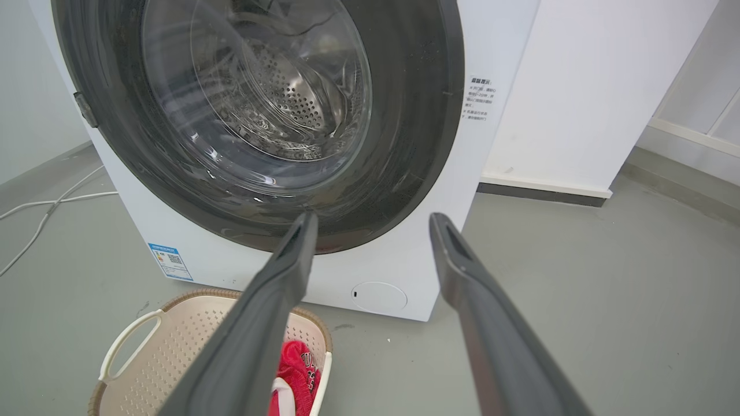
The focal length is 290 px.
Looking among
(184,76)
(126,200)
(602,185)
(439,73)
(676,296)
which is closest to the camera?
(439,73)

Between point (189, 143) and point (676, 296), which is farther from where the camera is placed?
point (676, 296)

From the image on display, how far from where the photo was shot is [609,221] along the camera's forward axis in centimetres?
97.4

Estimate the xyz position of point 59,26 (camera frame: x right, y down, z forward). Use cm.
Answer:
(-37.0, -21.5, 31.8)

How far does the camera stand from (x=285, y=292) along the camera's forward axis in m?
0.082

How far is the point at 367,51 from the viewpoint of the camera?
29.8 centimetres

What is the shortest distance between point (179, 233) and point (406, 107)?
50.6cm

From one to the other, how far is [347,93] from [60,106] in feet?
4.219

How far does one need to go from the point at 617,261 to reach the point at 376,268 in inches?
30.81

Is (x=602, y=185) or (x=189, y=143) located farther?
(x=602, y=185)

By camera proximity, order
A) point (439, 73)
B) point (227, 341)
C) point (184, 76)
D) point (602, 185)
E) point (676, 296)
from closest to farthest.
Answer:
point (227, 341) < point (439, 73) < point (184, 76) < point (676, 296) < point (602, 185)

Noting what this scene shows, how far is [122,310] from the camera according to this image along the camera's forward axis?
0.635m

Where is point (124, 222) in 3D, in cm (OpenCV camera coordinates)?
(-76.7, 5.6, 87.9)

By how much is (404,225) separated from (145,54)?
16.67 inches

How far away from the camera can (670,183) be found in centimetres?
108.6

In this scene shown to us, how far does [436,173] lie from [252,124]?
293mm

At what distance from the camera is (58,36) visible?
1.072 feet

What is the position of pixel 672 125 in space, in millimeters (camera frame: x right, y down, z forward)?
(1134, -295, 1001)

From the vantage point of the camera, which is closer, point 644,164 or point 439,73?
point 439,73

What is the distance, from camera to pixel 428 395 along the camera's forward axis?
527mm

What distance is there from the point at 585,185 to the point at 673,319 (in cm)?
48.9

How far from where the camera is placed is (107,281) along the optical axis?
2.287 ft

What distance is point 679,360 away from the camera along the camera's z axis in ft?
1.918
